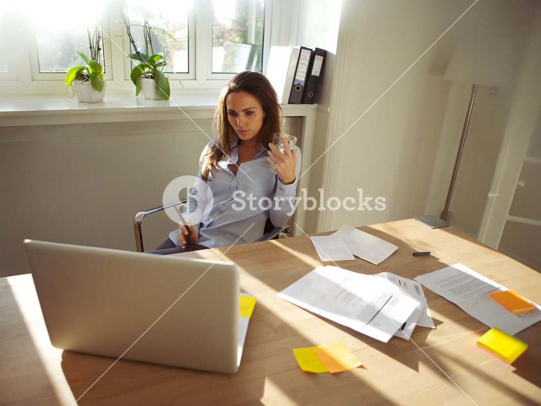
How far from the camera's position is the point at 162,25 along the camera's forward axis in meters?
2.16

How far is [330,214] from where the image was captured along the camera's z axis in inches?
98.2

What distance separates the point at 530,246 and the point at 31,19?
3.00 meters

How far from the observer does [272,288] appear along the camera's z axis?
44.4 inches

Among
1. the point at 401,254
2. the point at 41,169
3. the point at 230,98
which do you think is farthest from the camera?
the point at 41,169

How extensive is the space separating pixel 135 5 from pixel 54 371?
1881 millimetres

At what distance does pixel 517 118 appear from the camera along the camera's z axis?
7.64ft

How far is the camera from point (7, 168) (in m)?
1.94

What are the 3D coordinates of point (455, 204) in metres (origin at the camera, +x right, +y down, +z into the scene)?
(1.30, 0.01, 2.75)

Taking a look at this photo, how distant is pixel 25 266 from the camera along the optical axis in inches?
83.9

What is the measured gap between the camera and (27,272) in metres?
2.12

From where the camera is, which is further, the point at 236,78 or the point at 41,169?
the point at 41,169

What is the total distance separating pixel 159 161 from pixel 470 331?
5.91 ft

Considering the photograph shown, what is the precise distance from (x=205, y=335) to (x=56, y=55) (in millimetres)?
1870

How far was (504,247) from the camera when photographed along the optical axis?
2528 mm

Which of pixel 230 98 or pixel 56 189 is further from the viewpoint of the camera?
pixel 56 189

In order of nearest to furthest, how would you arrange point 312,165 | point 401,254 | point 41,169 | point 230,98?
1. point 401,254
2. point 230,98
3. point 41,169
4. point 312,165

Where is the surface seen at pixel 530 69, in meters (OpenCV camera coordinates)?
(1.51, -0.77, 2.27)

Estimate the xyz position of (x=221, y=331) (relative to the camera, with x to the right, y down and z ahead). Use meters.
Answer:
(-0.10, 0.25, 0.78)

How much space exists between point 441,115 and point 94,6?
2.13m

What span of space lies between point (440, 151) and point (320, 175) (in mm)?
921

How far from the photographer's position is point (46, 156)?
2010mm
